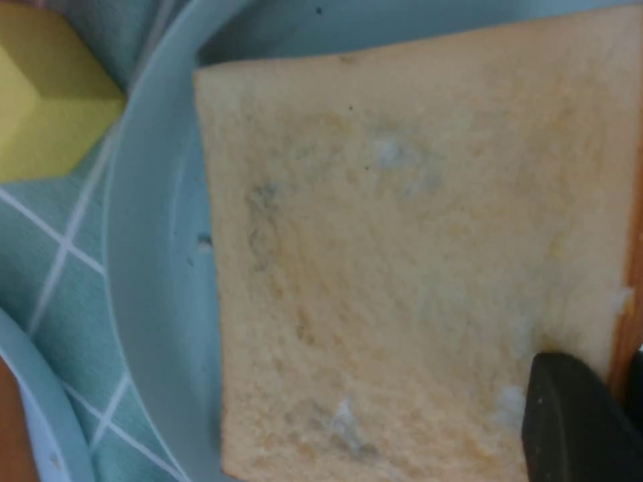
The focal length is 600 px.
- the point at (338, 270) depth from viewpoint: 14 centimetres
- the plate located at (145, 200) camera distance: 18 centimetres
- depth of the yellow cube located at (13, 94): 16 centimetres
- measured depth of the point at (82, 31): 19 centimetres
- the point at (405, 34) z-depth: 16 centimetres
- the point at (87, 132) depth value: 18 centimetres
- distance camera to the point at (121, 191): 18 centimetres
